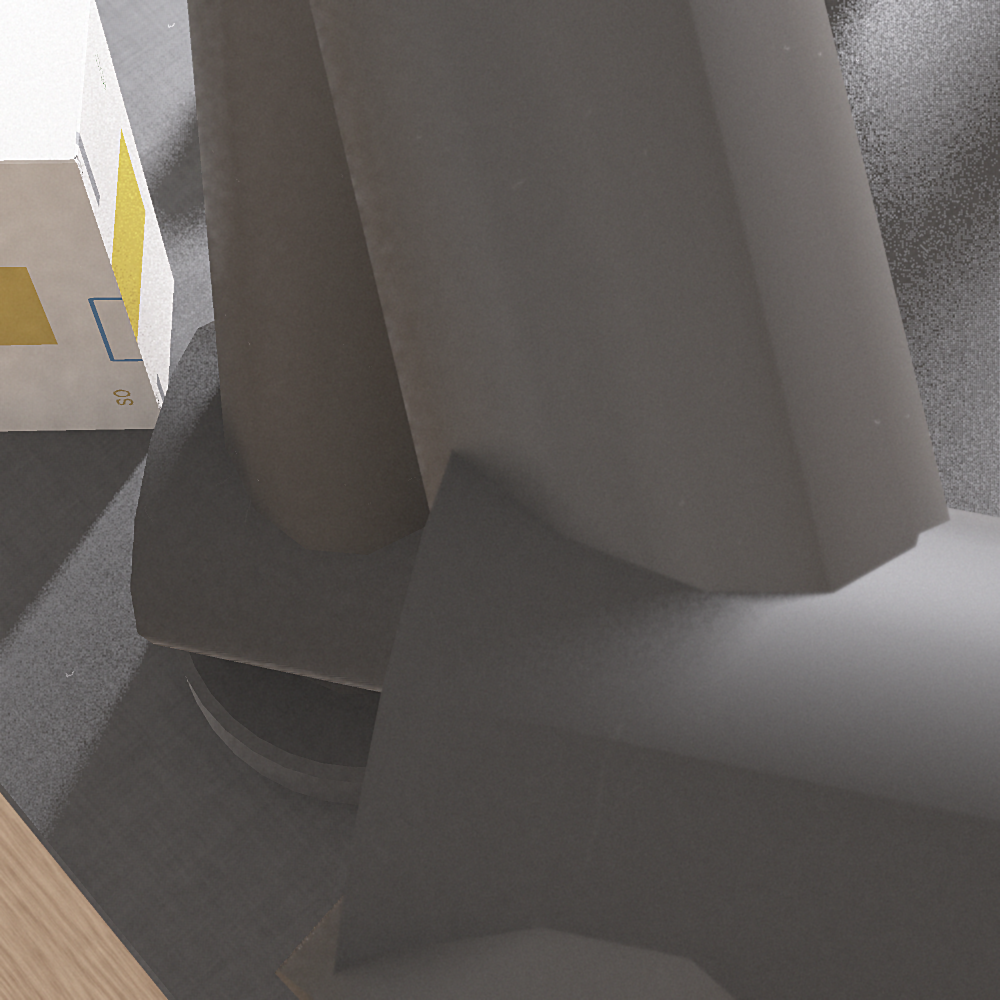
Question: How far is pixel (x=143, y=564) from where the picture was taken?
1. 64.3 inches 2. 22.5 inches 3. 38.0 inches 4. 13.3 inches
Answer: 2

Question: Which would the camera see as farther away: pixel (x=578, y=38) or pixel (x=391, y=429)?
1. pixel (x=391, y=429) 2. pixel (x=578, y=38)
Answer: 1

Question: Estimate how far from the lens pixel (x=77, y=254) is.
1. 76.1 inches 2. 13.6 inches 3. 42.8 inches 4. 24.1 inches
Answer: 4

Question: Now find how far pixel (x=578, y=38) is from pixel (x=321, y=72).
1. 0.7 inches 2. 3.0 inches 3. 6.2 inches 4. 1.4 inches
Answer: 3

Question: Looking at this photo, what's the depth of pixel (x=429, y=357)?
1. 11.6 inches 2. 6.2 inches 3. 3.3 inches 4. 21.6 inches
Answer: 1

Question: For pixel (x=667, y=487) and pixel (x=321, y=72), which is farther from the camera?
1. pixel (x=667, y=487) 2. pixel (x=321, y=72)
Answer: 2

